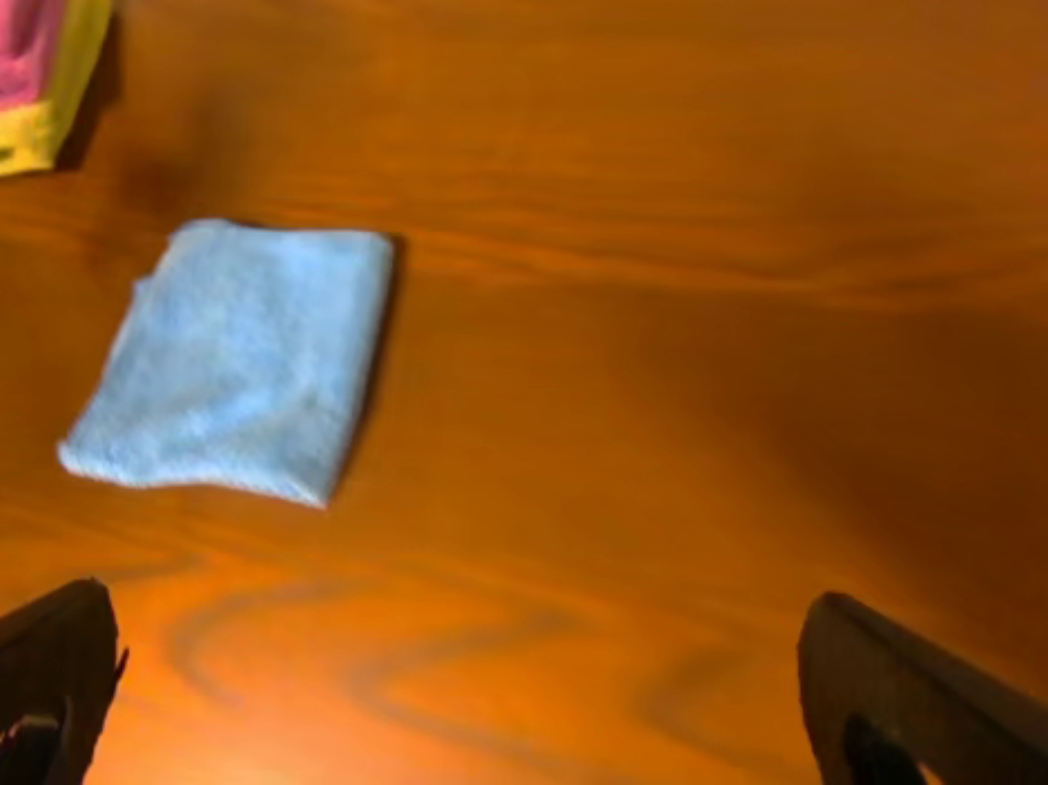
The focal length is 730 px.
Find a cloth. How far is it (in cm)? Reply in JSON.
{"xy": [224, 406], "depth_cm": 38.8}
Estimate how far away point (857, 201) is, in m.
0.41
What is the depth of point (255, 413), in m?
0.39
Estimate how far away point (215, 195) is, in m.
0.47
